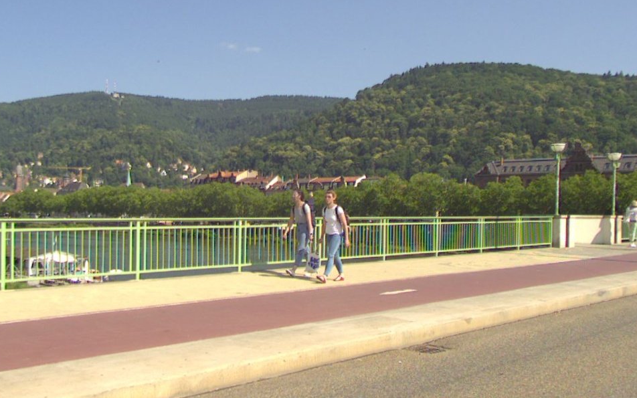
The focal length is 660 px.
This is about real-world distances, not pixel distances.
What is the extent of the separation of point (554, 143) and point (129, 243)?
17.9 metres

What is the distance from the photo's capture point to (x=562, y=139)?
24486 millimetres

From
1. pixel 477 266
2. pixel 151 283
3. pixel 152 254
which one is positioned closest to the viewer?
pixel 151 283

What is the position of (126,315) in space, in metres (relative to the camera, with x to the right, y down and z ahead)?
(-2.27, 1.33, 7.60)

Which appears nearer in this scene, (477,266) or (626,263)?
(477,266)

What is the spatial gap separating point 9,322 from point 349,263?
932 cm

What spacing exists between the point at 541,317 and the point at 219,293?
15.1 feet

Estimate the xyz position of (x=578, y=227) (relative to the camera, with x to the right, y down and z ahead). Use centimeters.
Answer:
(988, 110, 2784)

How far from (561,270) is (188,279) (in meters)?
8.41

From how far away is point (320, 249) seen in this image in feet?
40.4

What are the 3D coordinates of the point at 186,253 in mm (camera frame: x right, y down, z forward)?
(-2413, 948, 11893)

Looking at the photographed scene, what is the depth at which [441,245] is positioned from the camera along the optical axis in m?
18.7

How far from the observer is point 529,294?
36.2 feet

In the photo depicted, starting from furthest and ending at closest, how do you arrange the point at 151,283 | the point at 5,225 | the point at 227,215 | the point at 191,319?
1. the point at 227,215
2. the point at 151,283
3. the point at 5,225
4. the point at 191,319

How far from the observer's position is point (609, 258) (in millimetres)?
19117

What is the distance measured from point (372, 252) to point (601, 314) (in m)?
6.48

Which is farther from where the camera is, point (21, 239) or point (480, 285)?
point (480, 285)

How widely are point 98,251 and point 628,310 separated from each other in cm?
830

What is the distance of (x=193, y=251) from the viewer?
12102 mm

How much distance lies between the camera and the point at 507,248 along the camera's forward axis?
22.0 meters

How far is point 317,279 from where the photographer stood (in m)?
12.0

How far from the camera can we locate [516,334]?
8692 millimetres

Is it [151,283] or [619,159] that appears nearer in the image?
[151,283]
